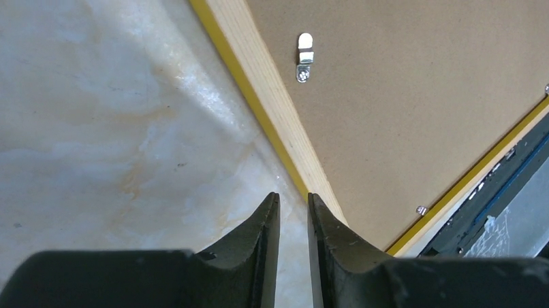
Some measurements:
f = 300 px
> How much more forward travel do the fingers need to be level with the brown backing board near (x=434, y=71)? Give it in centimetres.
10.4 cm
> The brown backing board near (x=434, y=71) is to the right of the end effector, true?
yes
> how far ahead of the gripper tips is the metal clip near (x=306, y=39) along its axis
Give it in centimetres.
5.8 cm
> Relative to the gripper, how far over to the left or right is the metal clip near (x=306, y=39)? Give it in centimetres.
right 0.6 cm
